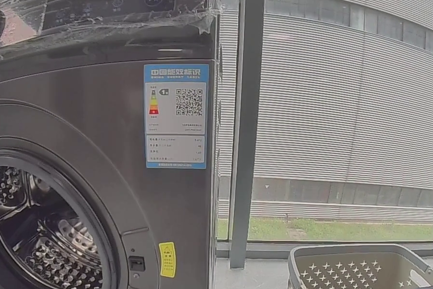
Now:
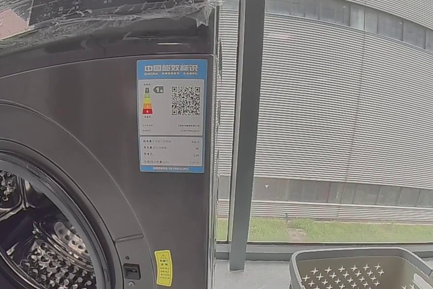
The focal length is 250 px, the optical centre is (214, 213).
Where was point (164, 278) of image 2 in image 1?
[168, 269]
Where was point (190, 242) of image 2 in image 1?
[193, 236]
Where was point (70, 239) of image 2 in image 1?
[74, 236]
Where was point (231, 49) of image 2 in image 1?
[231, 49]
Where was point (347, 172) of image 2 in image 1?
[347, 172]
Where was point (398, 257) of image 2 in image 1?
[394, 253]
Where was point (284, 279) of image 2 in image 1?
[283, 276]
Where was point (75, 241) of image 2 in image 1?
[79, 239]
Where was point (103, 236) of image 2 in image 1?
[109, 229]
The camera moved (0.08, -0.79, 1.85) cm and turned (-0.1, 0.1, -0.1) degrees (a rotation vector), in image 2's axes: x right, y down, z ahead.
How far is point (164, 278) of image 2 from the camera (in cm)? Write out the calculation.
Same point in image 1: (168, 269)
Lens distortion: small
With the camera's turn undone = (168, 269) rotated by (0.1, -0.1, 0.1) degrees = (167, 268)
Shift in y = 268 - 278 = -10 px
Pixels from centre = 268 - 213 = 55 px
Depth = (focal length * move down - pixels from centre * move ahead) / shift = (250 * (-0.79) - 55 * 1.85) / (-10) = (-197.5 - 101.75) / (-10) = -299.25 / (-10) = 29.9 cm
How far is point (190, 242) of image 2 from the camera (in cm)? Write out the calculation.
Same point in image 1: (193, 236)
Lens distortion: small
With the camera's turn undone = (193, 236) rotated by (0.1, -0.1, 0.1) degrees = (193, 236)
Shift in y = 236 - 242 = -6 px, too small to triangulate
Depth by eye: about 28.4 cm
